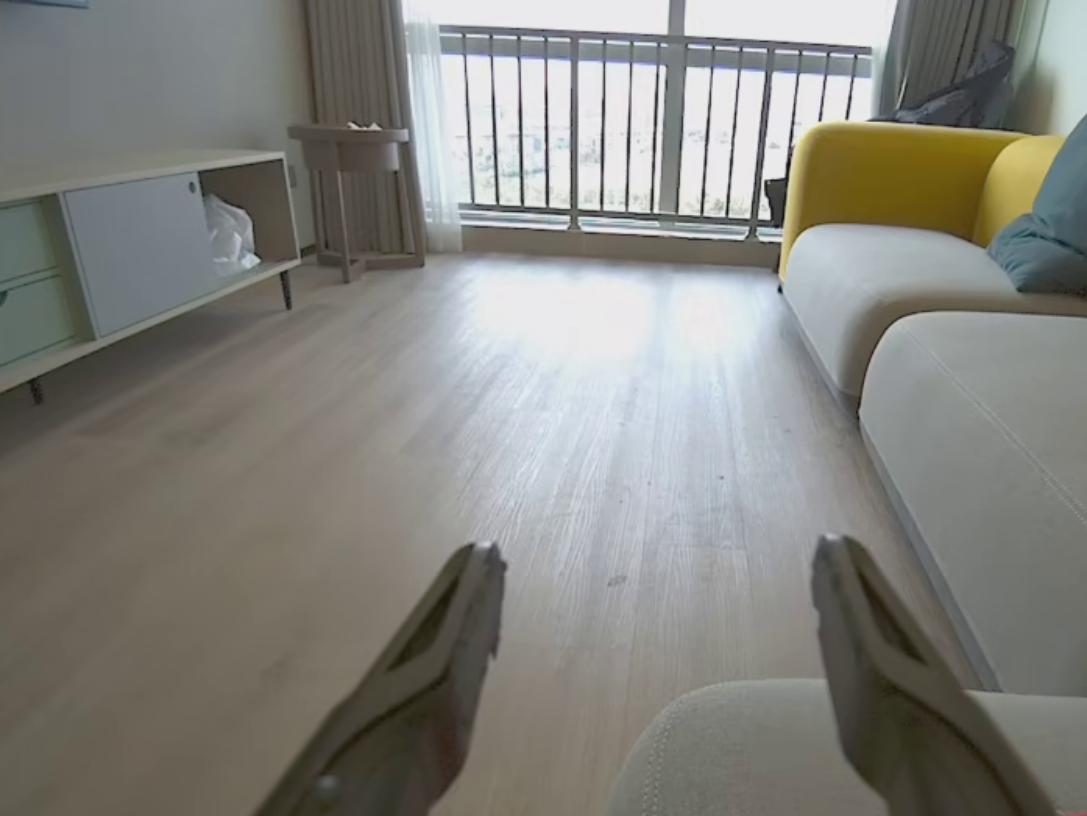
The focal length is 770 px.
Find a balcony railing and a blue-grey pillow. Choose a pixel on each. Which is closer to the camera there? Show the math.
Balcony railing: at (615, 124), depth ≈ 326.7 cm
Blue-grey pillow: at (1065, 241), depth ≈ 152.7 cm
Comparison: 152.7 < 326.7
Closer: blue-grey pillow
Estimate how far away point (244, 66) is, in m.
2.58
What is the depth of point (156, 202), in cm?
177.9
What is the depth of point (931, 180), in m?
2.36
